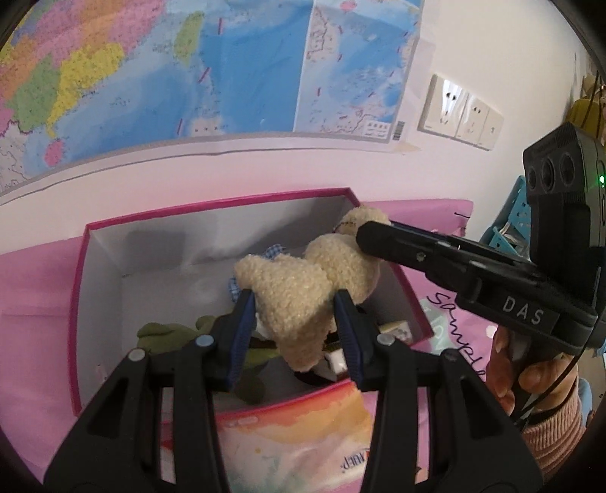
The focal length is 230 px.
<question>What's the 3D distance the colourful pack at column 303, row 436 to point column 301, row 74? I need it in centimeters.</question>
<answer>30.4</answer>
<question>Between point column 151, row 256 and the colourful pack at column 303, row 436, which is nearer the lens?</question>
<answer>colourful pack at column 303, row 436</answer>
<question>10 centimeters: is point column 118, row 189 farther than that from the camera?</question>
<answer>Yes</answer>
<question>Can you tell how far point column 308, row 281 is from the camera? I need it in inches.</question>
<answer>4.4</answer>
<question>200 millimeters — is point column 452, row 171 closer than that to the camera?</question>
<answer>No</answer>
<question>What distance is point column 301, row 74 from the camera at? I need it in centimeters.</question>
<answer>18.2</answer>
